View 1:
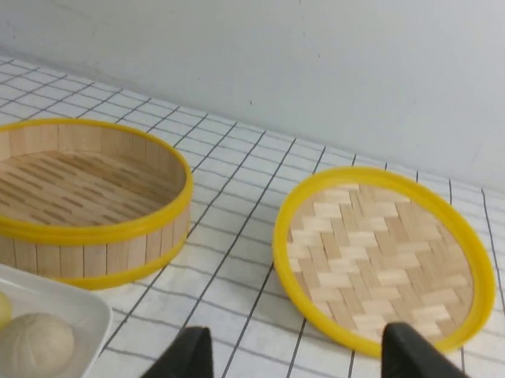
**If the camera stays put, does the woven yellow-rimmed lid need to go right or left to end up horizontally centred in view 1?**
left

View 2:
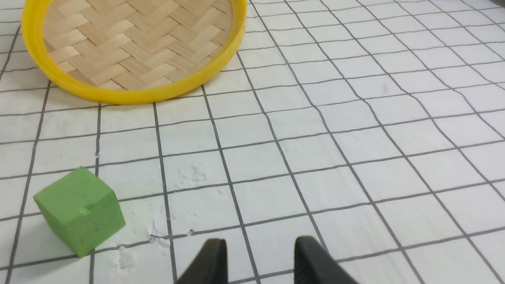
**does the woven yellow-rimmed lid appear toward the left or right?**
left

